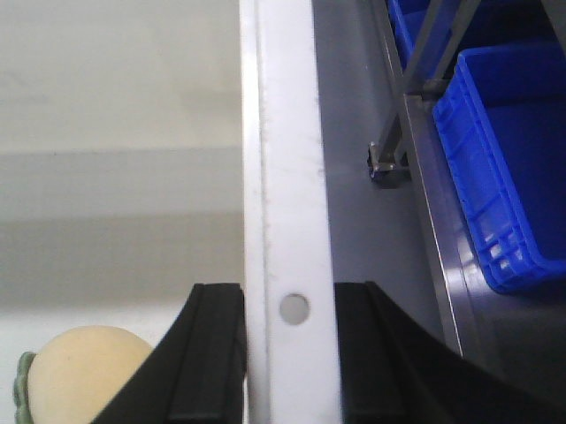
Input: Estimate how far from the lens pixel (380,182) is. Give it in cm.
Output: 132 centimetres
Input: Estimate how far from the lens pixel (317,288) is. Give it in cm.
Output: 9 centimetres
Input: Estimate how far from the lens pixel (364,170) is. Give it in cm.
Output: 134 centimetres
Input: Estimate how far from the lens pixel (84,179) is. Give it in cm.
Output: 33 centimetres
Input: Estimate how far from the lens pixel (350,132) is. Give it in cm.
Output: 140 centimetres
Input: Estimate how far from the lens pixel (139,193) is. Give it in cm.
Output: 32 centimetres
